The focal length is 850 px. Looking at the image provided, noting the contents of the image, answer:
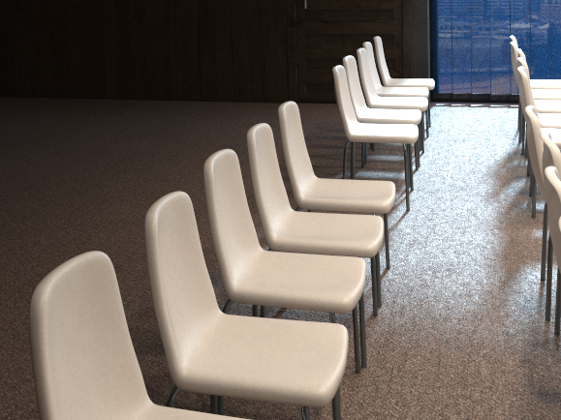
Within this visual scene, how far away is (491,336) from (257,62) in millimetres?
6419

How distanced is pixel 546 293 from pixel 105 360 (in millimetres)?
2403

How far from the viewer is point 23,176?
661 centimetres

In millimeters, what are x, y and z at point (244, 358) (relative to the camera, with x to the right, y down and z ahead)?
(-108, 419, 2617)

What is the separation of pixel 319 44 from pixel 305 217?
605 centimetres

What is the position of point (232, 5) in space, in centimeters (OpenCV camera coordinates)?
(-55, -235, 968)

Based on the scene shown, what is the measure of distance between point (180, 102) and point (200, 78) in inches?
14.3

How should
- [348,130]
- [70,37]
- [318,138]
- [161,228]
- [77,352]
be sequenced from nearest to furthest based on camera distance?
1. [77,352]
2. [161,228]
3. [348,130]
4. [318,138]
5. [70,37]

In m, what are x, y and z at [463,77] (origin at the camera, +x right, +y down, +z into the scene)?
(2.05, -1.47, 9.57)

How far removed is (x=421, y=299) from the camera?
426cm

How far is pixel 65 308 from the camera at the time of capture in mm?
2052

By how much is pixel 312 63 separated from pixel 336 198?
5.78 m

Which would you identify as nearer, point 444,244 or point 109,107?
point 444,244

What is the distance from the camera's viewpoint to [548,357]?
3.69 meters

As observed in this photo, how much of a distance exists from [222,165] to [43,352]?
4.73 ft

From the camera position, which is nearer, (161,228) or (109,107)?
(161,228)

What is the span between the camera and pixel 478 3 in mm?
9289

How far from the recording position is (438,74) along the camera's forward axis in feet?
31.5

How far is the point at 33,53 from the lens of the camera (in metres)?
10.4

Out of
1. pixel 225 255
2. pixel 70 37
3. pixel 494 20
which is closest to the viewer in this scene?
pixel 225 255

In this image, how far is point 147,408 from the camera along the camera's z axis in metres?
2.29

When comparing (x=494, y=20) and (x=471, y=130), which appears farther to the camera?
(x=494, y=20)

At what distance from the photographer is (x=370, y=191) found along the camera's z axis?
14.3 ft
